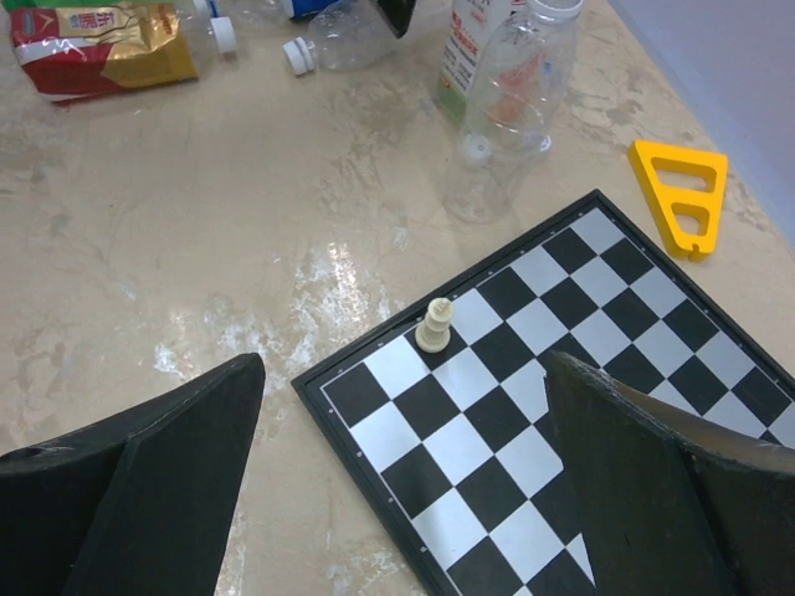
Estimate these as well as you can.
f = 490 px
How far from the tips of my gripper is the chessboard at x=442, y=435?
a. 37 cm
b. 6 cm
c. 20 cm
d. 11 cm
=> c.
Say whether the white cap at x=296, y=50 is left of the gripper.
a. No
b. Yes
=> b.
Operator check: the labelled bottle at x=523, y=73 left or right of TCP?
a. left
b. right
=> b.
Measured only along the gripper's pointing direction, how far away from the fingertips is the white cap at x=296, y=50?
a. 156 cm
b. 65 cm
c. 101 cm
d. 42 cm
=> d.
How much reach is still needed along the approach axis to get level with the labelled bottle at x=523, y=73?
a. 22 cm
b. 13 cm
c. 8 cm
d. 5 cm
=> a.
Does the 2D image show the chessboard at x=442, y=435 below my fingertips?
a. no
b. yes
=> b.
